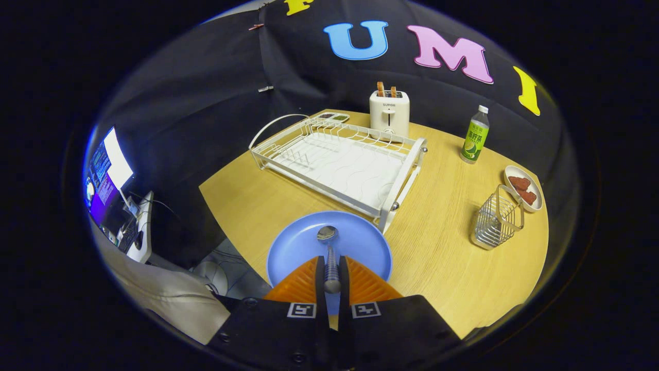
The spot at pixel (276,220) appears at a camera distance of 13.1 in.
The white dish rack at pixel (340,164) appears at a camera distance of 16.6 in.
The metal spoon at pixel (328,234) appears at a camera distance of 10.0 in.
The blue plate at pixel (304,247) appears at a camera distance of 9.8 in.
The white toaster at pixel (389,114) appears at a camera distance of 16.3 in.
